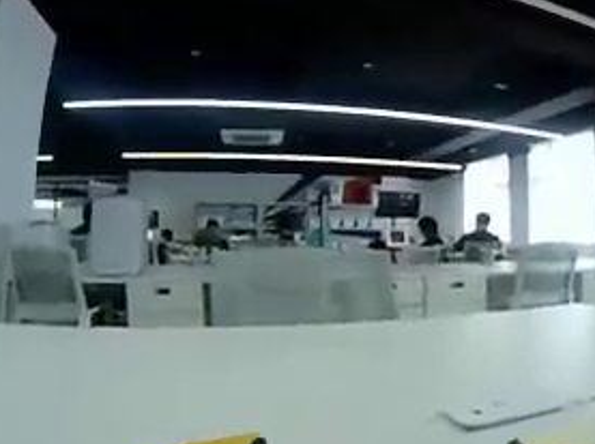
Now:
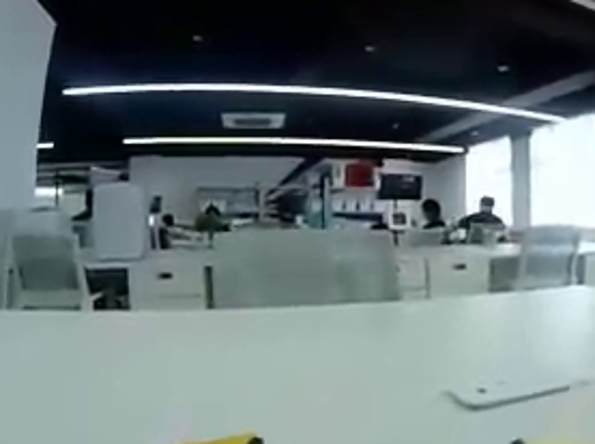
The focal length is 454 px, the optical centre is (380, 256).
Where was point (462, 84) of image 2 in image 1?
[460, 101]
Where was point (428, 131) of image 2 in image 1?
[426, 149]
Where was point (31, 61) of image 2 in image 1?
[31, 72]
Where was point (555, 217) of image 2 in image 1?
[552, 234]
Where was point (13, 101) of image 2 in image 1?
[13, 113]
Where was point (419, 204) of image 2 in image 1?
[417, 222]
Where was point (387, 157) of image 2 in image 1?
[385, 174]
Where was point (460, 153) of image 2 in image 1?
[458, 170]
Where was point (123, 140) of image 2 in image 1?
[122, 154]
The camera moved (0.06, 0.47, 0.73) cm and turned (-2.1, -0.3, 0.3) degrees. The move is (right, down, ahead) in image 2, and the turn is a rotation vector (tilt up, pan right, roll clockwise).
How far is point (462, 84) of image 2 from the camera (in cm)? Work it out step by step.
In image 1: (460, 101)
Lens distortion: too large to triangulate
Estimated depth: about 483.9 cm
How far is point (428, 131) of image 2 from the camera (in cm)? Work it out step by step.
In image 1: (426, 149)
Lens distortion: small
With the camera's turn undone = (426, 149) rotated by (2.1, 0.3, -0.3) degrees = (428, 131)
Parallax in x = 428 - 428 = 0 px, too small to triangulate
Estimated depth: about 572.5 cm
